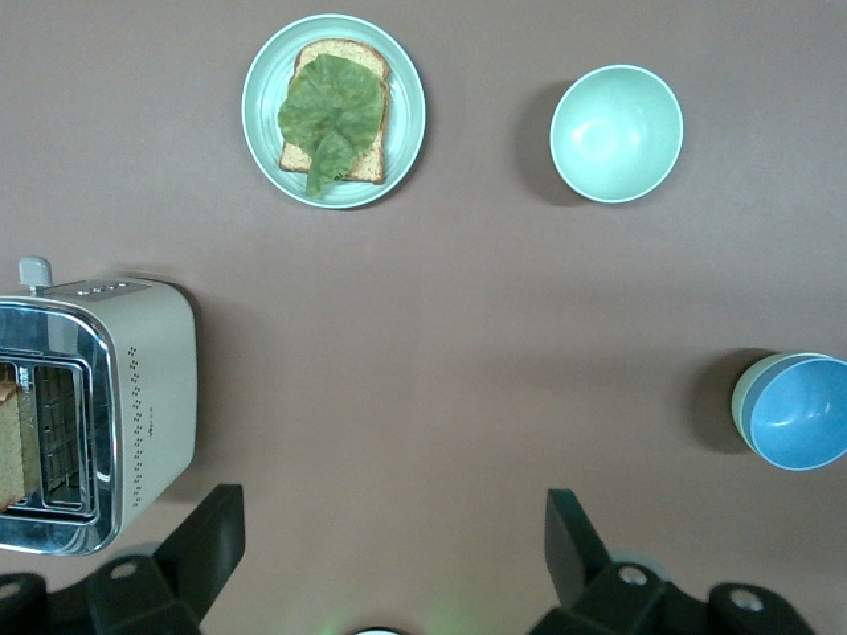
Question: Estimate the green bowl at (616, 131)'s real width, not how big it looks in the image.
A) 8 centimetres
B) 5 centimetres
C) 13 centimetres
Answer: C

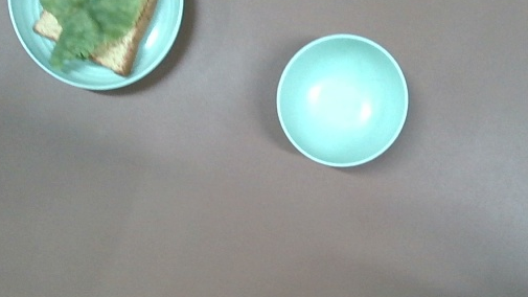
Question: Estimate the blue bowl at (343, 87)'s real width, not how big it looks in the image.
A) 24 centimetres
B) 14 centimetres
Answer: B

